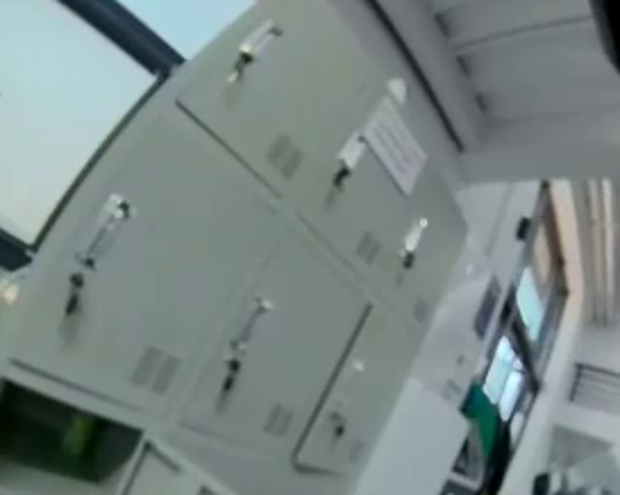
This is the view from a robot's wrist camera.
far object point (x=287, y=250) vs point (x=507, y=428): Point (x=507, y=428)
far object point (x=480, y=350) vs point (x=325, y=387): Point (x=480, y=350)
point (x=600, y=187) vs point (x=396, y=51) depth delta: 6.5 feet
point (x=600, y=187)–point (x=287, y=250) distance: 15.3 feet
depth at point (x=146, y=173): 1.6 feet
